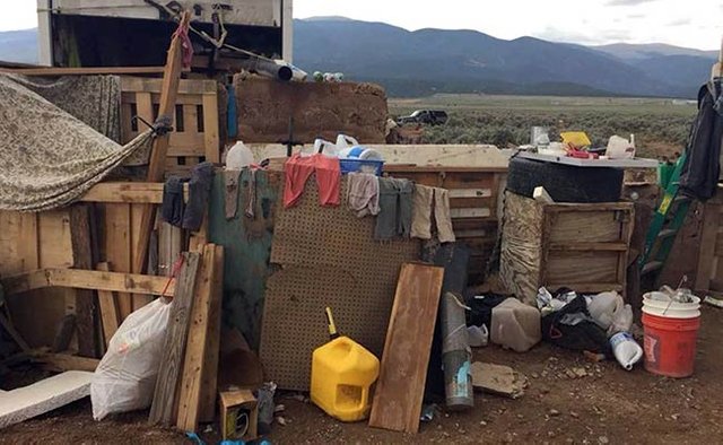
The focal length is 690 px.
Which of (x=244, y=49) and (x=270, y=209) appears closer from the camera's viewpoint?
(x=270, y=209)

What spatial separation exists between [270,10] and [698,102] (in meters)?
4.57

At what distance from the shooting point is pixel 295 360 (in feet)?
14.5

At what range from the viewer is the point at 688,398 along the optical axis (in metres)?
4.57

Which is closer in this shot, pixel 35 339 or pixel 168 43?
pixel 35 339

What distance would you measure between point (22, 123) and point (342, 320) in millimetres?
2683

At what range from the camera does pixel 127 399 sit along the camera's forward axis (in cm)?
400

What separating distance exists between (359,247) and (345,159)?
0.62 meters

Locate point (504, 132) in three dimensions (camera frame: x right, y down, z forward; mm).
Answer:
(5090, -3199, 24656)

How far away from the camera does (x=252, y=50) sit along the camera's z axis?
8352 mm

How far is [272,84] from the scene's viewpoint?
20.0 feet

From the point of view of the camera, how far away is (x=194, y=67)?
7.13m

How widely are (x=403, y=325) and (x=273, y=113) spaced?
2.65 metres

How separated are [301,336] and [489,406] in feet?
4.15

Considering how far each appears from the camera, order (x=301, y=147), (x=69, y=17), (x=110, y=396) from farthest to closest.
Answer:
(x=69, y=17), (x=301, y=147), (x=110, y=396)

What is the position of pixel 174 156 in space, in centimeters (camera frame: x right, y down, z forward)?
(-147, -52, 543)

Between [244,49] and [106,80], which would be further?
[244,49]

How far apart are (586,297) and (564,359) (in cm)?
76

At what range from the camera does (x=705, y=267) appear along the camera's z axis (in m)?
6.94

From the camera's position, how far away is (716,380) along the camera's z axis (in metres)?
4.88

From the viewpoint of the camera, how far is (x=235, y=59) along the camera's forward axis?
736 cm

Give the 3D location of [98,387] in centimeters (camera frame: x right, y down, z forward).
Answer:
(-152, 96, 400)

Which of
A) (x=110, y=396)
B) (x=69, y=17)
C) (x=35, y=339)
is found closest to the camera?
(x=110, y=396)
